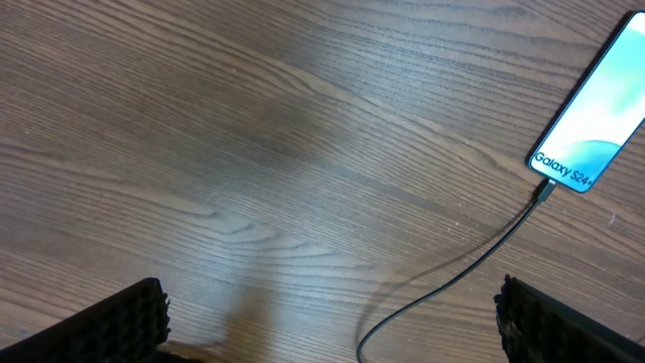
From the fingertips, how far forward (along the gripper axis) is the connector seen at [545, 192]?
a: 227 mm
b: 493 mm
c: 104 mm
a
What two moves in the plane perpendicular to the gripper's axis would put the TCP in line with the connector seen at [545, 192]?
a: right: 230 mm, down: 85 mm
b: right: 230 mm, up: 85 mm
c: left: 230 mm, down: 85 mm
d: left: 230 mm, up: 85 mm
a
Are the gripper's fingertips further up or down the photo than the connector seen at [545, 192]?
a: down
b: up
a
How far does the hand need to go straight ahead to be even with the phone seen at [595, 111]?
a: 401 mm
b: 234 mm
b
